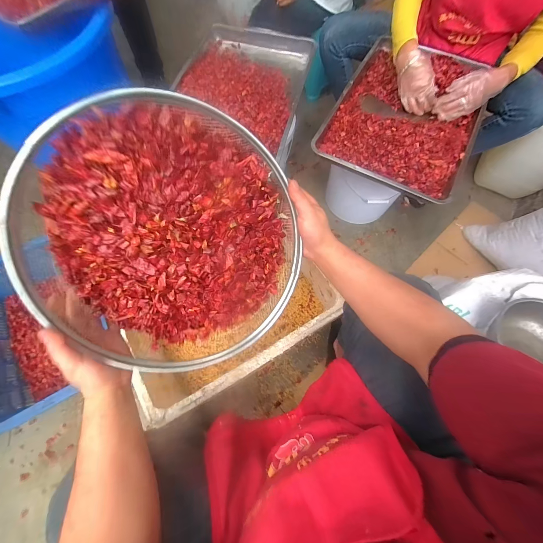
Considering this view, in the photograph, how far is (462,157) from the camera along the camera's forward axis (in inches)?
24.89

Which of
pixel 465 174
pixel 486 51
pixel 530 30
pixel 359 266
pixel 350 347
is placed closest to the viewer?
pixel 359 266

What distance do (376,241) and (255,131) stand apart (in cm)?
66.3

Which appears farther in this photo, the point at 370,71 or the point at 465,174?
the point at 465,174

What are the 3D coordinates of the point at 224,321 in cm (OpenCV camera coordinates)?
(-8.8, 9.3, 44.8)

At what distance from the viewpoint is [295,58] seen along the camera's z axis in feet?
2.724

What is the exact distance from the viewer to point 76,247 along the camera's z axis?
0.332 metres

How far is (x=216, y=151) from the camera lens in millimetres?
342

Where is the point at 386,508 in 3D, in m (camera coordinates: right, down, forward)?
(0.105, 0.216, 0.221)

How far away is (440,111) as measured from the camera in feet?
2.236

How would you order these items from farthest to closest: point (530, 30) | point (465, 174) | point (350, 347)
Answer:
1. point (465, 174)
2. point (530, 30)
3. point (350, 347)

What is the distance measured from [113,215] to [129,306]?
14.3 cm

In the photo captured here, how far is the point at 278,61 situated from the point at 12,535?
171.2cm

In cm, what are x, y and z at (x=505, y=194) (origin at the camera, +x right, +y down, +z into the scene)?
(97.6, -32.0, 100.8)

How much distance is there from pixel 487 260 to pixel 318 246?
932 mm

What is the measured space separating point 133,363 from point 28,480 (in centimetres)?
83.3

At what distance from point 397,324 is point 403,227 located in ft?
2.780

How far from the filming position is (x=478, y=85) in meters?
0.614

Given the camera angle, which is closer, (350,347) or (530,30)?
(350,347)

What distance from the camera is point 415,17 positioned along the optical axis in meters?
0.659

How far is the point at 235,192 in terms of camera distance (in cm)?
36.9

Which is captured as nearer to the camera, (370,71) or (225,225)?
(225,225)

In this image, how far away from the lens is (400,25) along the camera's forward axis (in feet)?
2.189
